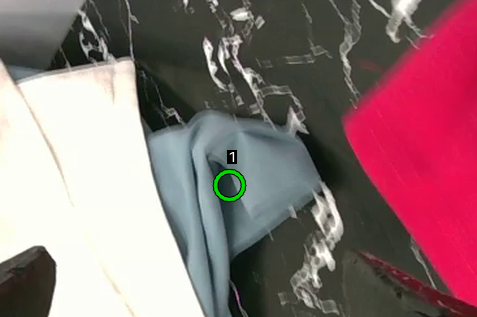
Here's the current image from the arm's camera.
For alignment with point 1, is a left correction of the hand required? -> Nope.
